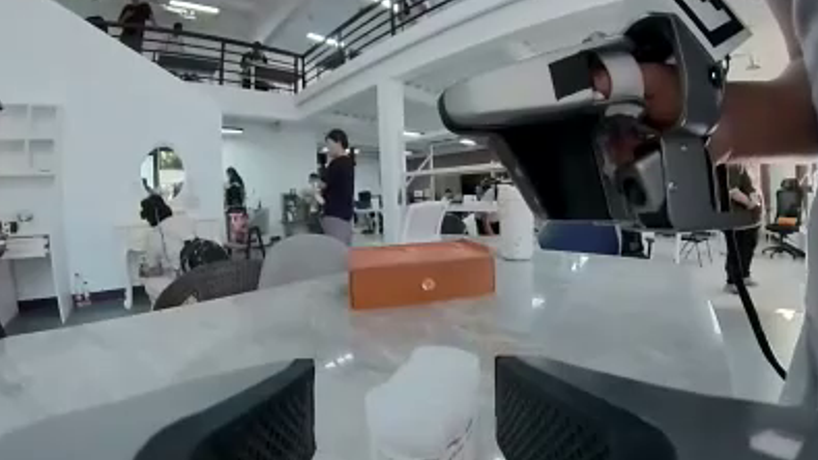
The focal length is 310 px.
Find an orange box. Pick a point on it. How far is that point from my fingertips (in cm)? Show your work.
Where the fingertips would meet: at (425, 351), depth ≈ 11.0 cm
Orange box: at (409, 274), depth ≈ 48.3 cm
Forward = object depth - fingertip depth = 48.3 - 11.0 = 37.3 cm
Right of the fingertips ≈ 0.0 cm
Down from the fingertips ≈ 5.2 cm
Straight-line distance = sqrt(forward^2 + right^2 + down^2) = sqrt(37.3^2 + 0.0^2 + 5.2^2) = 37.7 cm
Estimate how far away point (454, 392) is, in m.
0.142
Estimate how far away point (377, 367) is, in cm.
31.2
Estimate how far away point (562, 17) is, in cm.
227.0
